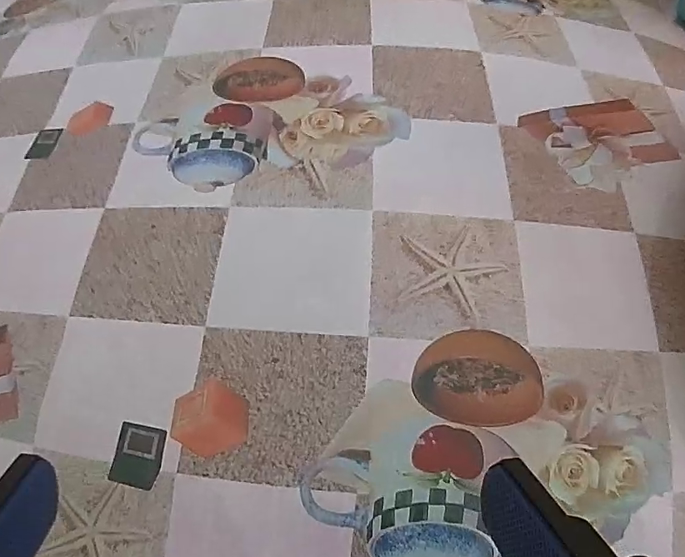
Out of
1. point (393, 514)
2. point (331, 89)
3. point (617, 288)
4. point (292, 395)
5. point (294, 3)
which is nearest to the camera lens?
point (393, 514)

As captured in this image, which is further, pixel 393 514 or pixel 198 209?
pixel 198 209

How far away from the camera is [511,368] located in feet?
0.637

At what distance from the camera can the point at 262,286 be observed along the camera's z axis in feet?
0.699

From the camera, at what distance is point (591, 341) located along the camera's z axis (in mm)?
199

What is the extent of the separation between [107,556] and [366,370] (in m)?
0.123

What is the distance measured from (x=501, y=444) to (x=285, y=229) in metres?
0.129

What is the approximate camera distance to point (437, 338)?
201mm

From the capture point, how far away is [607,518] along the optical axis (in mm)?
162

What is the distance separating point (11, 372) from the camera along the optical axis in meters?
0.192

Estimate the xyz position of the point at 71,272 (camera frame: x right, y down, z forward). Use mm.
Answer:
(-127, -4, 218)

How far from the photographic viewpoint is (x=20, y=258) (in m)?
0.223

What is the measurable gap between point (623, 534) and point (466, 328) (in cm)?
10.7

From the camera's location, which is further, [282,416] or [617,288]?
[617,288]

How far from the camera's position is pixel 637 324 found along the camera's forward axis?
7.94 inches

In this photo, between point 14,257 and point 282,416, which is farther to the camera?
point 14,257

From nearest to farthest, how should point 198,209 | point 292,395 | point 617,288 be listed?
point 292,395 < point 617,288 < point 198,209

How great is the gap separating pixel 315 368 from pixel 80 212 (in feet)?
0.482

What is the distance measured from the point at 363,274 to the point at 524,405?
8.5 cm

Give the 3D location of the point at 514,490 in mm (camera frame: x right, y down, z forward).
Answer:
(36, 42, 94)

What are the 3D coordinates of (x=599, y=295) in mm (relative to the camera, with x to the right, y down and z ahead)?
(116, 6, 209)

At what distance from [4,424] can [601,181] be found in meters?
0.308

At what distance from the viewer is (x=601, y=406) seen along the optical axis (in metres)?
0.185
